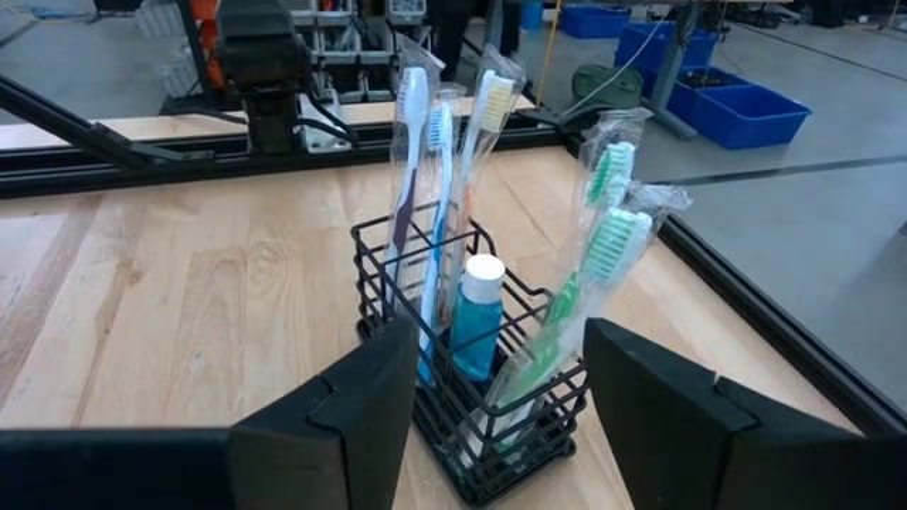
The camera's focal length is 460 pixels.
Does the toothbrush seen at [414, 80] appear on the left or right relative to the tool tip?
That's left.
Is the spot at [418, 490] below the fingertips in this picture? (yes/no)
Yes.
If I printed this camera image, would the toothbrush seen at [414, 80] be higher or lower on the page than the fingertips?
The toothbrush seen at [414, 80] is higher in the camera image.
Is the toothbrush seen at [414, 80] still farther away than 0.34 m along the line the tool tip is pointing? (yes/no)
no
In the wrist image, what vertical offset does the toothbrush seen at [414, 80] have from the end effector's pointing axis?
Shift 0.059 m up to line up.
